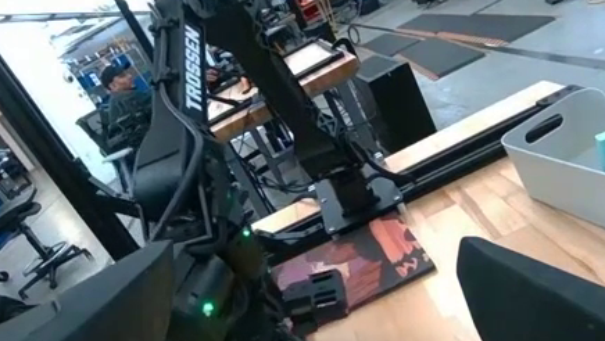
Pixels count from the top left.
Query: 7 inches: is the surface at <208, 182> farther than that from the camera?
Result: yes
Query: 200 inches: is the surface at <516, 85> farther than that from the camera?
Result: no
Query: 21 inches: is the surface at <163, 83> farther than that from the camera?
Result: no
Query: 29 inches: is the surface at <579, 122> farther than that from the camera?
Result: no
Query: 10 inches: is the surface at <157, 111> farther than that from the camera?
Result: yes
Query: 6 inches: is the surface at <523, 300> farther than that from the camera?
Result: no
